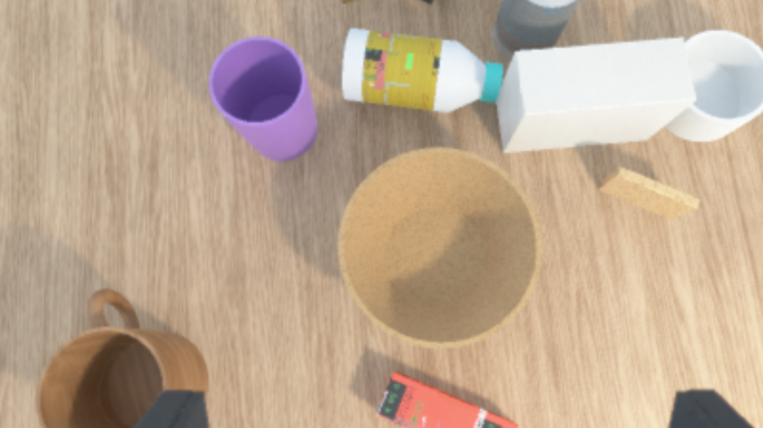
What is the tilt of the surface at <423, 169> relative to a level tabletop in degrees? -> 64°
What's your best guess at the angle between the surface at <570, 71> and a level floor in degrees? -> 0°
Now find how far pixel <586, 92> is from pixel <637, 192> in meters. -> 0.09 meters
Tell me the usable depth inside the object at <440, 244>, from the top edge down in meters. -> 0.05 meters
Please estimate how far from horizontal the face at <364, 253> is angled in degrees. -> 61°
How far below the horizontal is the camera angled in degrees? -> 76°
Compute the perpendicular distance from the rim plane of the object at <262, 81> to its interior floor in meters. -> 0.08 meters
